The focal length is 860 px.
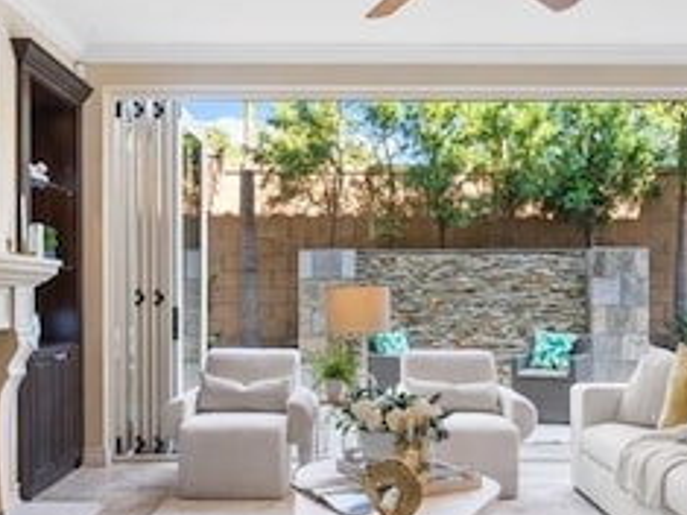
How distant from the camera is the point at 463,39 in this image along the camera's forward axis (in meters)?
5.21

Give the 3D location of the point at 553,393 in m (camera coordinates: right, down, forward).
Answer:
(1.74, 1.13, 7.04)

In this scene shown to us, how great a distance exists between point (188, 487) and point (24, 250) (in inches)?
59.8

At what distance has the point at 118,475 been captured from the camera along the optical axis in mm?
5167

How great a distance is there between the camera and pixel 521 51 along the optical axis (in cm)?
541

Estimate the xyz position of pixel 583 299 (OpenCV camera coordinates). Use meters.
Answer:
(2.07, 0.37, 7.36)

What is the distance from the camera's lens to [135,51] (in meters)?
5.49

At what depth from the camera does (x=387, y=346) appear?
21.5 feet

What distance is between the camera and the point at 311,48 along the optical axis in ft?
17.8

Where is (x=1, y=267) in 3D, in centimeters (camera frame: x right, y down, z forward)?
(-148, 5, 376)

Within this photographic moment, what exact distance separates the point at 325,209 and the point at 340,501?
487cm

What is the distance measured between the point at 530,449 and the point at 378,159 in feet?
9.70

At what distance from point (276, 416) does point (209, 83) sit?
2.19 meters

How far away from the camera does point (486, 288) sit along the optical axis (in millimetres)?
7447

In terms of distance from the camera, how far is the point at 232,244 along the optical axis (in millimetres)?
7545

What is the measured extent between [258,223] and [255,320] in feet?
2.79

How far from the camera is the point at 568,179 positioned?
24.8 ft

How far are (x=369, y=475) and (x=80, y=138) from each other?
3624 millimetres
